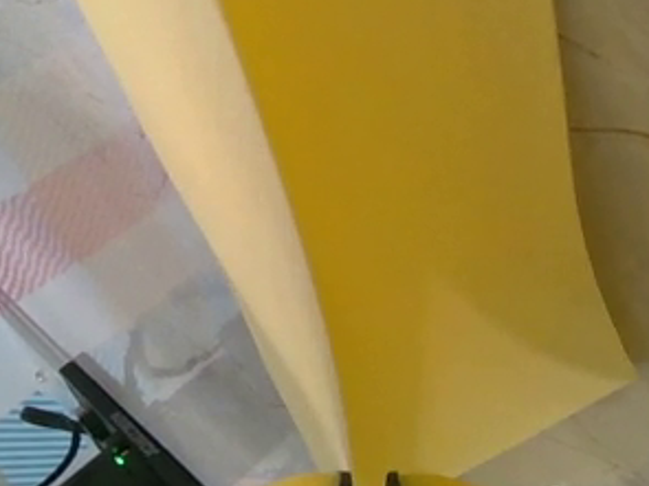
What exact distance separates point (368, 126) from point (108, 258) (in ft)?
0.686

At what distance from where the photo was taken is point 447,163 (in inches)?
3.34

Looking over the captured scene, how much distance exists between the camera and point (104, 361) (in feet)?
1.418

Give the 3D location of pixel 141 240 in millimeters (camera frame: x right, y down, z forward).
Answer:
(-49, -1, 233)

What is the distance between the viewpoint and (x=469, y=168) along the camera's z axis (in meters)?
0.085

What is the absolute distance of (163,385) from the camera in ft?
1.132

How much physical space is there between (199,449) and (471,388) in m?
0.289

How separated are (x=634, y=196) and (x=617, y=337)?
0.021m

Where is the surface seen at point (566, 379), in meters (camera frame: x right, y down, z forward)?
(0.028, 0.016, 0.100)

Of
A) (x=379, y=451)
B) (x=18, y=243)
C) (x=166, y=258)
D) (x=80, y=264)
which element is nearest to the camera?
(x=379, y=451)

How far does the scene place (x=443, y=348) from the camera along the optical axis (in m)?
0.099

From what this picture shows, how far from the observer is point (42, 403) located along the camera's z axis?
77.1 centimetres

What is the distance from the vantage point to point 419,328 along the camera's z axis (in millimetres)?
97

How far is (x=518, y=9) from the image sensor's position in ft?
0.243

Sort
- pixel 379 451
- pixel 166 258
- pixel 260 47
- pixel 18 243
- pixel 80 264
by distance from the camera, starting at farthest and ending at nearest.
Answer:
pixel 18 243 → pixel 80 264 → pixel 166 258 → pixel 379 451 → pixel 260 47

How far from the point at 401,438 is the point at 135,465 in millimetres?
391

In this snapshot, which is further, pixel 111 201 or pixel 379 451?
pixel 111 201

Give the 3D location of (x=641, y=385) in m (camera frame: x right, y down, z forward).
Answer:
(0.036, 0.016, 0.098)

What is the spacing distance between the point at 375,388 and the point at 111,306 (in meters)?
0.242

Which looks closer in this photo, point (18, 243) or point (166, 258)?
point (166, 258)

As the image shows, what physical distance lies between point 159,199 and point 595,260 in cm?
12.6

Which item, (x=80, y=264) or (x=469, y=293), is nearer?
(x=469, y=293)

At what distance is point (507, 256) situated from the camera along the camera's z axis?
0.297 feet
